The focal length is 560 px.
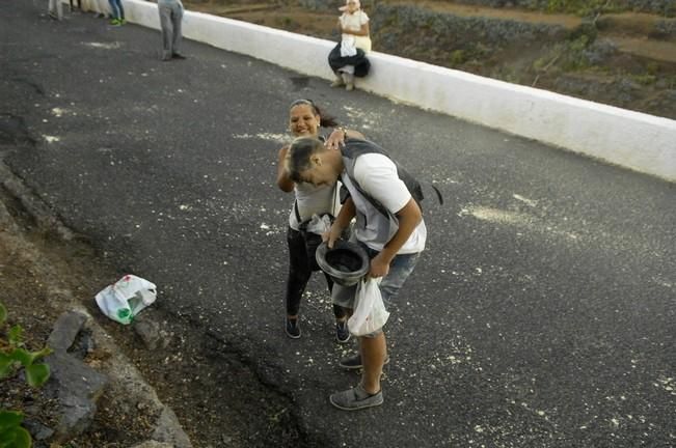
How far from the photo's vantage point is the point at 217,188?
5434mm

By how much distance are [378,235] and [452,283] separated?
1673 millimetres

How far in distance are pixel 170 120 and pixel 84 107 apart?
3.88 feet

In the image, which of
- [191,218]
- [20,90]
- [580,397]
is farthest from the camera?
[20,90]

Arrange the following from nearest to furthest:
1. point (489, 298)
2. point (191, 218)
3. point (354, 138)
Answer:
point (354, 138) < point (489, 298) < point (191, 218)

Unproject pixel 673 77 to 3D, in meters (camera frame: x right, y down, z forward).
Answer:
(6.29, -2.76, 10.52)

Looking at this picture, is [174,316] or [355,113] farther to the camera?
[355,113]

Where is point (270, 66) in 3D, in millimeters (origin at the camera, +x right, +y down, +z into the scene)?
(-1194, -2784, 9922)

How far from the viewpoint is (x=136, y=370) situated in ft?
10.3

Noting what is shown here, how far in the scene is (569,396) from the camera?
321cm

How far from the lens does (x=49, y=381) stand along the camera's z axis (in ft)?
8.89

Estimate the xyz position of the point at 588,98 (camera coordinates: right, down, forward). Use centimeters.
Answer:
(468, -236, 1048)

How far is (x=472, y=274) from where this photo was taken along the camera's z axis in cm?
431

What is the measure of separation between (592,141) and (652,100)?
14.9ft

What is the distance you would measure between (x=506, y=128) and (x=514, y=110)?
0.87ft

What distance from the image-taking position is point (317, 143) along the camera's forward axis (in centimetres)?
262

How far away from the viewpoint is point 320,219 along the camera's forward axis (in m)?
3.03

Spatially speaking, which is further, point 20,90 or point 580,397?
point 20,90

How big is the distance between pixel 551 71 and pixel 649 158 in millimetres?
6464

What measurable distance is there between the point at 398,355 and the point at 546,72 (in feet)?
33.1

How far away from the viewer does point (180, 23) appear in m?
10.0

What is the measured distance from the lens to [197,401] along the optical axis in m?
3.11

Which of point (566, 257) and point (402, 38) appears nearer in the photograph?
point (566, 257)
